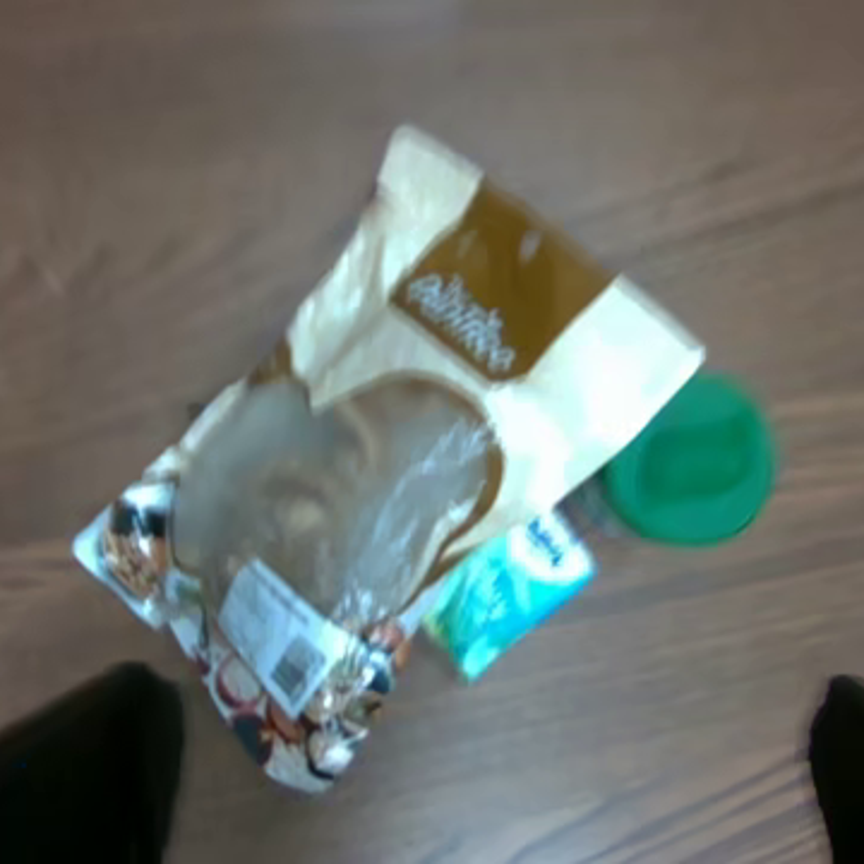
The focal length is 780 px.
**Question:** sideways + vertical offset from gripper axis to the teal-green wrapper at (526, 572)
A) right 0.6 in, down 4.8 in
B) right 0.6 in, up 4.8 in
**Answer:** A

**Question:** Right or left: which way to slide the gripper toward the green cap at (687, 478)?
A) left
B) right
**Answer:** B

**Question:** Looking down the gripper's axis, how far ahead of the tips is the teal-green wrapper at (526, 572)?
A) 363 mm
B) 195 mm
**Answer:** B

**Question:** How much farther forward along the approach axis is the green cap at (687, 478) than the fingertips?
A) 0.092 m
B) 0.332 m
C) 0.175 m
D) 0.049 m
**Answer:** C

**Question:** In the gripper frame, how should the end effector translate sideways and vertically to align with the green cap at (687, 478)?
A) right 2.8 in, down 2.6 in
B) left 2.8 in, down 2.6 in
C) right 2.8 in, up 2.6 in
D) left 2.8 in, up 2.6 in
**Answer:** A

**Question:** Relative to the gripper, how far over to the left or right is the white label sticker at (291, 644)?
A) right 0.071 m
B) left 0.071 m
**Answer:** B

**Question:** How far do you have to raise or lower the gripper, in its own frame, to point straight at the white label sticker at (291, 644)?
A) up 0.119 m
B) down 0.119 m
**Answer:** B

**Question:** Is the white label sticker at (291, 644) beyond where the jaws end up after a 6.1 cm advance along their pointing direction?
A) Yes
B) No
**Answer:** A

